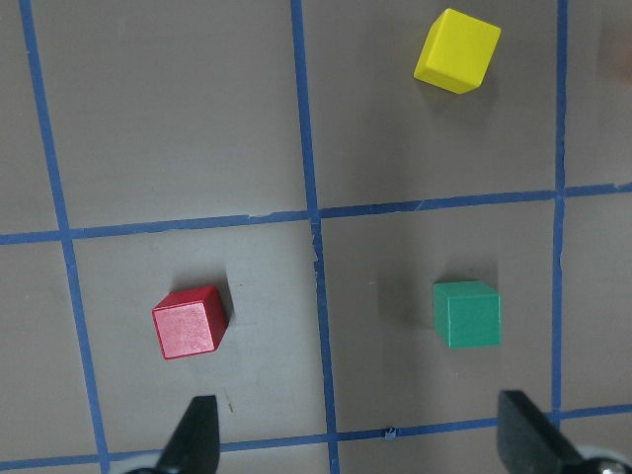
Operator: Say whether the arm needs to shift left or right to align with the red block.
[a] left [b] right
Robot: a
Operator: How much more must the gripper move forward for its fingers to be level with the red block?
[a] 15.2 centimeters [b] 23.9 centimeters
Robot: b
